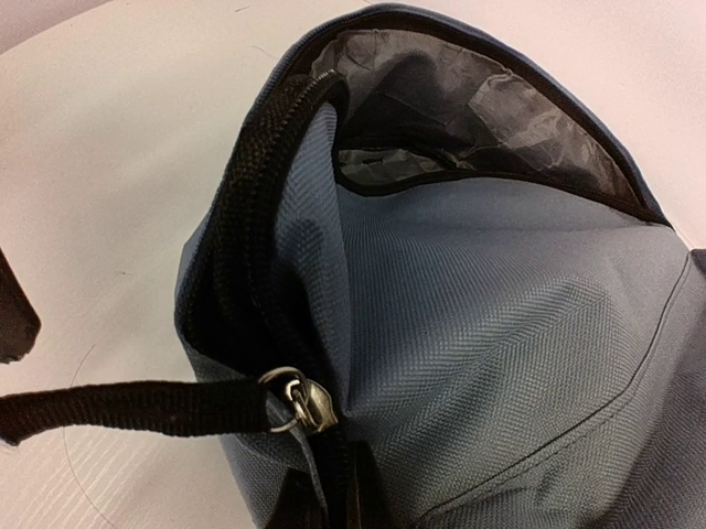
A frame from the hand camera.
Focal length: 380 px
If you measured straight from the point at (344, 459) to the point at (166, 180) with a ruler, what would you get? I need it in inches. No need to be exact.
roughly 9 in
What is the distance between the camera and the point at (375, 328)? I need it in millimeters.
roughly 104 mm
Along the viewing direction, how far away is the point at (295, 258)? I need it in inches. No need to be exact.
roughly 3 in
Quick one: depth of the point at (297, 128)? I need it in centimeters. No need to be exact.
roughly 7 cm
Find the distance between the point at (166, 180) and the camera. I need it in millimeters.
roughly 230 mm
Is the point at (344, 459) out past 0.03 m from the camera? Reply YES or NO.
YES
